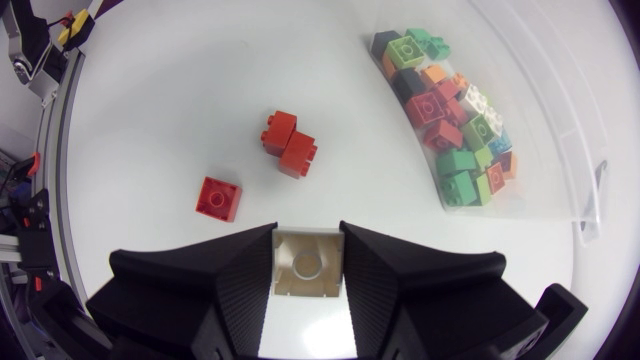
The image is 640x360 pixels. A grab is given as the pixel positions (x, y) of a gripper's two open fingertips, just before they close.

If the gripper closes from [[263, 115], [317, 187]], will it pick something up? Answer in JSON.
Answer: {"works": true}

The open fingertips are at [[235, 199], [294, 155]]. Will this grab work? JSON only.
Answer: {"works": false, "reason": "finger_hits_object"}

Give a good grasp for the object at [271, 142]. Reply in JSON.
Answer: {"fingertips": [[262, 169], [311, 132]]}

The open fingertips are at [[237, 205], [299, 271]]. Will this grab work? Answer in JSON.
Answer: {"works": false, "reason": "finger_hits_object"}

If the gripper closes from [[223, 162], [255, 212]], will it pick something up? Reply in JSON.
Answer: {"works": false, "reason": "slips"}

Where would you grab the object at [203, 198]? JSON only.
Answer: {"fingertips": [[195, 192], [250, 209]]}

